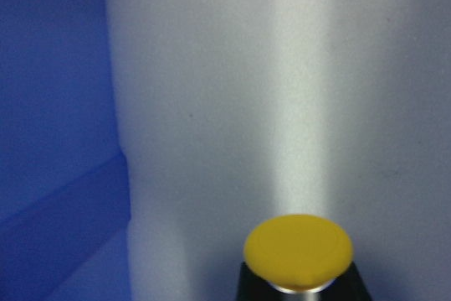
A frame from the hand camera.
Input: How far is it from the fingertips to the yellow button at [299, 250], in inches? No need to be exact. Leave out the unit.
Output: 1
